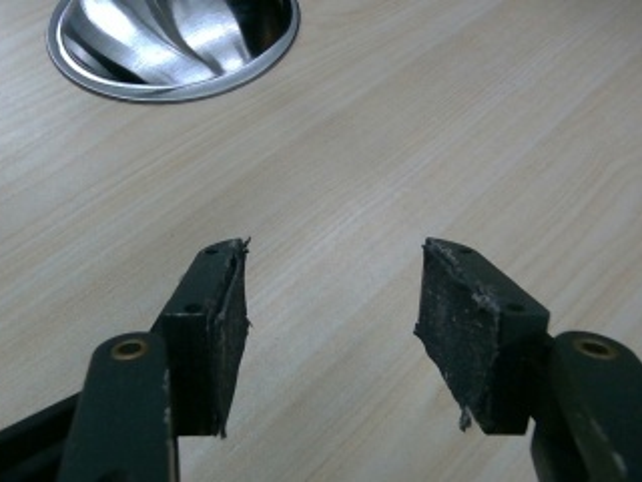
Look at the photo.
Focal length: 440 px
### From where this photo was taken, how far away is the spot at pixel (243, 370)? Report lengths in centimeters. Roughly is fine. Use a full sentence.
The estimated depth of the spot at pixel (243, 370) from the camera is 15 cm.

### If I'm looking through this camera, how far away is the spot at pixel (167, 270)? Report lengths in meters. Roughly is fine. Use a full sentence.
Seen from the camera, the spot at pixel (167, 270) lies at a depth of 0.17 m.

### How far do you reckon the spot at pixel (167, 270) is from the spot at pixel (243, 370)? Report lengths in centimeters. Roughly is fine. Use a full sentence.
Measured point to point, the spot at pixel (167, 270) and the spot at pixel (243, 370) are 5 cm apart.

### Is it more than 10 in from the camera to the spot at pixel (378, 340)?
nope

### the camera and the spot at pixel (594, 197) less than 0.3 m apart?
yep

